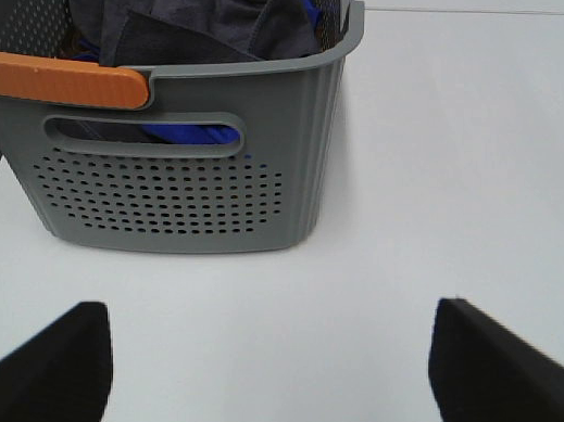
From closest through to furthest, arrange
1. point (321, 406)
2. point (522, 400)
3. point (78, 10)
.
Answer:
point (522, 400), point (321, 406), point (78, 10)

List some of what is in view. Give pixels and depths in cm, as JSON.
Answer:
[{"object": "blue cloth", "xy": [187, 136], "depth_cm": 43.2}, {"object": "grey perforated basket", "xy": [187, 178], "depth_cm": 36.0}, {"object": "dark charcoal-grey towel", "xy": [198, 10], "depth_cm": 49.4}, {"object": "orange handle", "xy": [28, 69], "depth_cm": 28.0}]

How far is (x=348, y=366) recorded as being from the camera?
380 millimetres

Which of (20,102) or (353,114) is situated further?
(353,114)

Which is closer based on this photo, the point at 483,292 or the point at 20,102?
the point at 20,102

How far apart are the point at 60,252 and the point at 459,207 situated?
1.119 ft

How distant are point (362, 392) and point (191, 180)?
0.18 m

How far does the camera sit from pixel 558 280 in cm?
43.3

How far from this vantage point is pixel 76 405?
101 millimetres

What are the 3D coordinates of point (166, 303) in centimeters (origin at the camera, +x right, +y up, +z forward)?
(-8.7, -7.0, 40.8)

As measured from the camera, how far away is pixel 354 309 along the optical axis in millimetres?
410

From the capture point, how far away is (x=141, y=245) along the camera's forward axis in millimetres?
422

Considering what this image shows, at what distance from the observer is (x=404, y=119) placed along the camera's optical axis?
1.828ft

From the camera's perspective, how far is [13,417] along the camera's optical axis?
77 mm

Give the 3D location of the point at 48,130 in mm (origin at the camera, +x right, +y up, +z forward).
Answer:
(-143, 49, 325)

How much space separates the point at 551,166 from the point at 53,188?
440 mm

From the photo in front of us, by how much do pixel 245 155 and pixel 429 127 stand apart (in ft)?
0.91

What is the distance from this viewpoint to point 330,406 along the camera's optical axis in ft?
1.19
